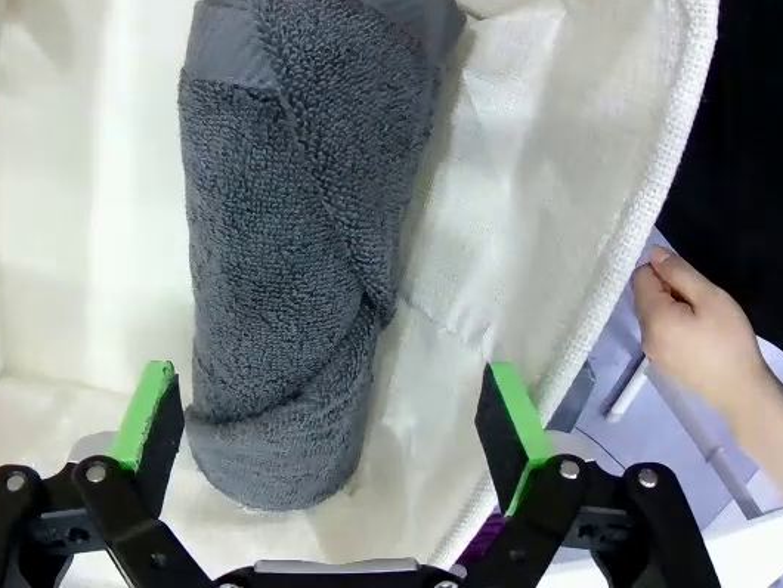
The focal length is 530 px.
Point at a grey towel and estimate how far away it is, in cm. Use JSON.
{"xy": [308, 86], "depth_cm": 12.8}
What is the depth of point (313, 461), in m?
0.197
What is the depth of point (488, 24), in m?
0.176
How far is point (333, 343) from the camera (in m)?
0.169
